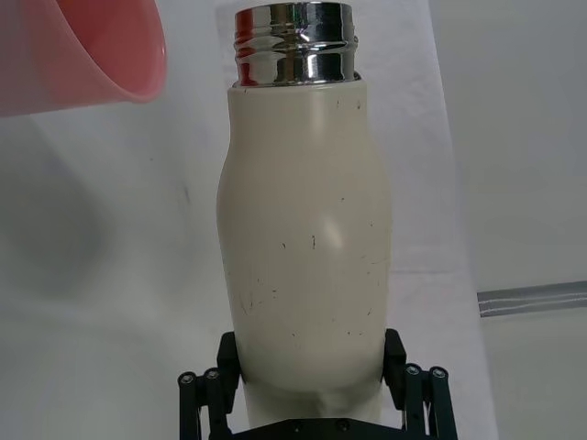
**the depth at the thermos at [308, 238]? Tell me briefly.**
The camera depth at the thermos at [308, 238] is 11.9 centimeters.

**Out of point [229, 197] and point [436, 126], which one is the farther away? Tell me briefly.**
For point [229, 197] versus point [436, 126], the deeper object is point [436, 126].

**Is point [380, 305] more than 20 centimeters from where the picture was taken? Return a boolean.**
False

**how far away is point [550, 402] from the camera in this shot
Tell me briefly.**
The camera sees point [550, 402] at a depth of 70.3 centimeters.

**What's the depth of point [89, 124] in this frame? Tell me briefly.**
The distance from the camera to point [89, 124] is 22.5 centimeters.

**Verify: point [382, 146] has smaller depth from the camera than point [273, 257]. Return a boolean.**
False

